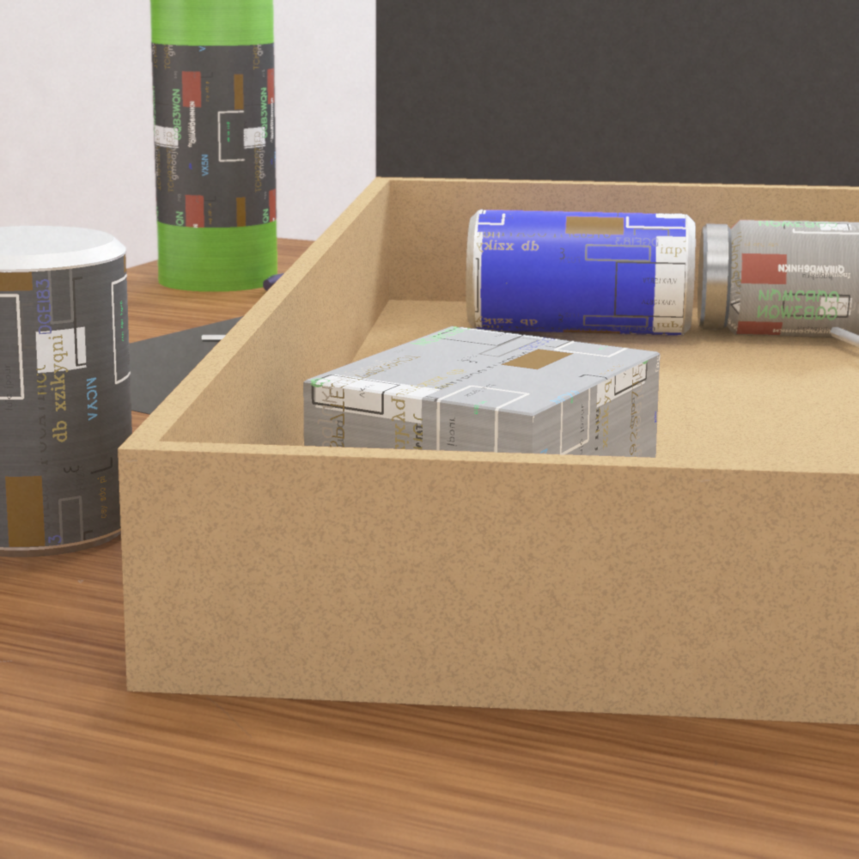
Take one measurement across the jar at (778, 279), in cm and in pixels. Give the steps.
True span: about 6.2 cm
Endpoints: (777, 335), (780, 221)
Apparent span = sqrt((780 - 777)^2 + (335 - 221)^2) = 114 px
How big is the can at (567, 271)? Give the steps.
True span: about 12.1 cm
Endpoints: (467, 269), (694, 275)
Apparent span = sqrt((694 - 467)^2 + (275 - 269)^2) = 227 px
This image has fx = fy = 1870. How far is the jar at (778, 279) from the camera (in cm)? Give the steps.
Distance = focal length * true span / apparent span = 1870 * 6.2 / 114 = 101.7 cm
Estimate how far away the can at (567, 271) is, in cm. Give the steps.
Distance = focal length * true span / apparent span = 1870 * 12.1 / 227 = 99.7 cm
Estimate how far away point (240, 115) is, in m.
1.139
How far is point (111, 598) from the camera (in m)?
0.636
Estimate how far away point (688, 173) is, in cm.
147.7
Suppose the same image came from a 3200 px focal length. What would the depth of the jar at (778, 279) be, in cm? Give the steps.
Distance = focal length * true span / apparent span = 3200 * 6.2 / 114 = 174.0 cm
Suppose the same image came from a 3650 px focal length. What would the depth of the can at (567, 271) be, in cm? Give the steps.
Distance = focal length * true span / apparent span = 3650 * 12.1 / 227 = 194.6 cm
